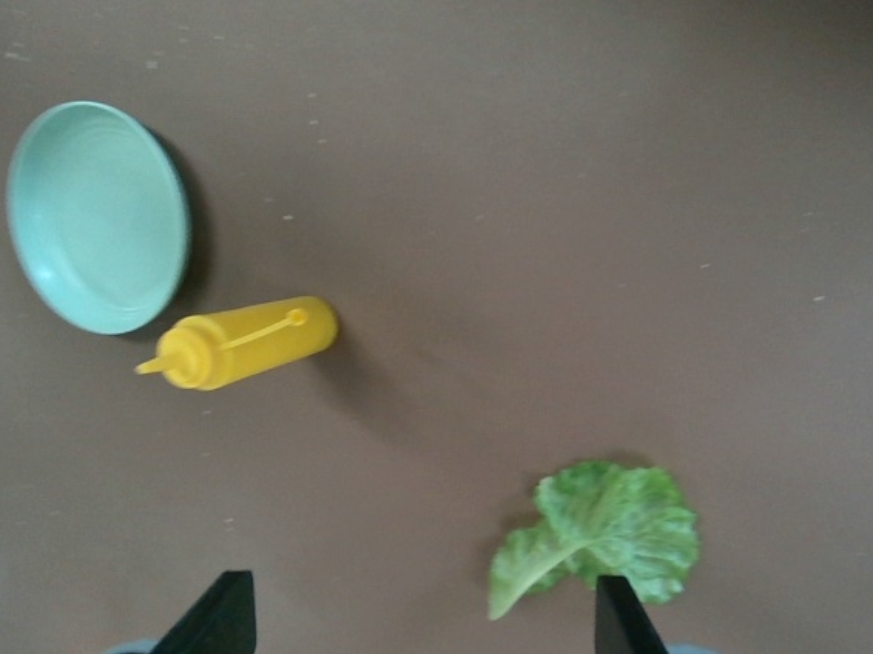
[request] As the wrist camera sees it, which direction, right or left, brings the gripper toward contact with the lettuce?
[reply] right
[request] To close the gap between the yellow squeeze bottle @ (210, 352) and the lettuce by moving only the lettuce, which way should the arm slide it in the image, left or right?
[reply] left
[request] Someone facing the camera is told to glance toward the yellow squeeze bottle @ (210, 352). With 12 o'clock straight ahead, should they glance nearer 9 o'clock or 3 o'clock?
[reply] 3 o'clock
